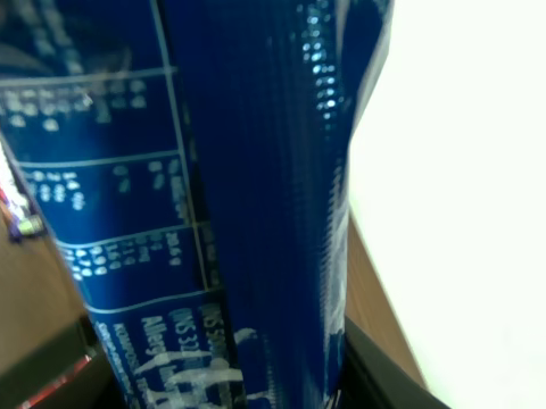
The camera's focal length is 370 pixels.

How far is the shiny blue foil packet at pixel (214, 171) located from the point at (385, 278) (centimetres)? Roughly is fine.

59 cm.

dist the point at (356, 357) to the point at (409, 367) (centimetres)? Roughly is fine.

68 cm.

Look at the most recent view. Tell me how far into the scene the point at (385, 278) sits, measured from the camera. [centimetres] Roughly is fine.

60 cm.

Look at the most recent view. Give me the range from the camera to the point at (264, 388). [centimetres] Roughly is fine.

6 cm.

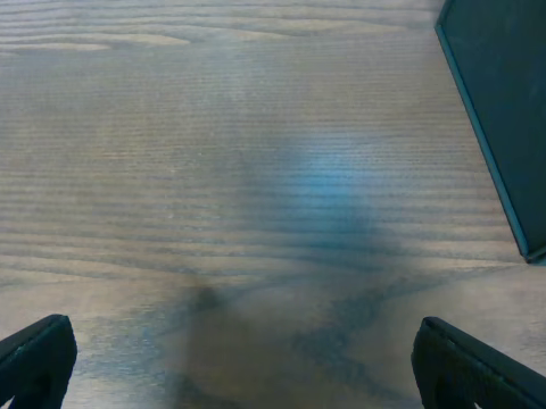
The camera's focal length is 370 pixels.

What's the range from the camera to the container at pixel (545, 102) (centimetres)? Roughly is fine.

18 cm.

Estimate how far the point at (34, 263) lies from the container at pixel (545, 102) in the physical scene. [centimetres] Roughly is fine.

27 cm.

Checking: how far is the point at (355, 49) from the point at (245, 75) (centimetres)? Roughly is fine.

8 cm.

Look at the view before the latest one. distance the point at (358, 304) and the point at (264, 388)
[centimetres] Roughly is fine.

54 cm.

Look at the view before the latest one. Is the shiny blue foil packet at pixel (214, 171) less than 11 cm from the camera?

Yes.

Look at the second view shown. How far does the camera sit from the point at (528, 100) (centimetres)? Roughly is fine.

19 cm.

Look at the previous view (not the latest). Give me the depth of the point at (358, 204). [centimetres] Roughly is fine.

54 cm.

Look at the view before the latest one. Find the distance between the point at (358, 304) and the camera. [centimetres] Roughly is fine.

58 cm.

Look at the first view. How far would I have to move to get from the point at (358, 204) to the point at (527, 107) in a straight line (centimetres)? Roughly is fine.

25 cm.

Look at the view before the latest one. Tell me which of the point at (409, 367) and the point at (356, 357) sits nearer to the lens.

The point at (356, 357).

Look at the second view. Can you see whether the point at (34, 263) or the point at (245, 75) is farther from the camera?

The point at (245, 75).

